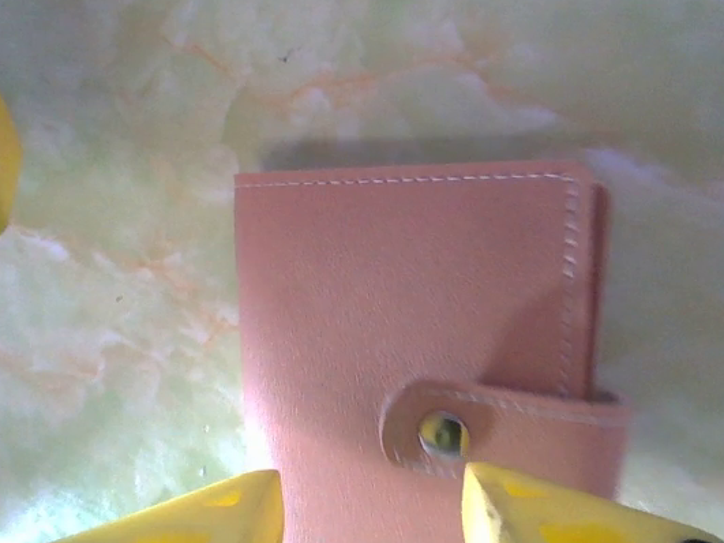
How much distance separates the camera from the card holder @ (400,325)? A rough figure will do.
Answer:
roughly 11 cm
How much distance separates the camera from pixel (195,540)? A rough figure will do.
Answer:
roughly 7 cm
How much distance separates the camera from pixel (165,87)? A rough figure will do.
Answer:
roughly 13 cm
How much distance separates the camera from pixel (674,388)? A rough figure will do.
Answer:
roughly 11 cm
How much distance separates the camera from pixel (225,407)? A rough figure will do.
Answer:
roughly 14 cm
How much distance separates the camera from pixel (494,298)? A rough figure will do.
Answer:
roughly 10 cm
